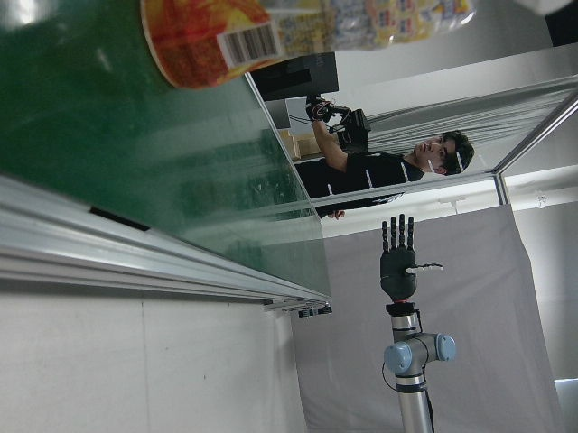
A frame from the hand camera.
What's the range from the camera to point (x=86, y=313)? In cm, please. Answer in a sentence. From the viewpoint of this photo, point (x=86, y=313) is 44.1 cm away.
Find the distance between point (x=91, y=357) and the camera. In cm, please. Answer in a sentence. Seen from the camera, point (x=91, y=357) lies at a depth of 43.7 cm.
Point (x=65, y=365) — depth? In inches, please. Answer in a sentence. Point (x=65, y=365) has a depth from the camera of 15.7 in.
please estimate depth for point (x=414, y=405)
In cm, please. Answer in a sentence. Measured from the camera, point (x=414, y=405) is 96.1 cm away.
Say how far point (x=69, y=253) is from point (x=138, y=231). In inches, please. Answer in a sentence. Going straight from point (x=69, y=253) to point (x=138, y=231) covers 2.1 in.
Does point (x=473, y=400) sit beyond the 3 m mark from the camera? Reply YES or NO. NO
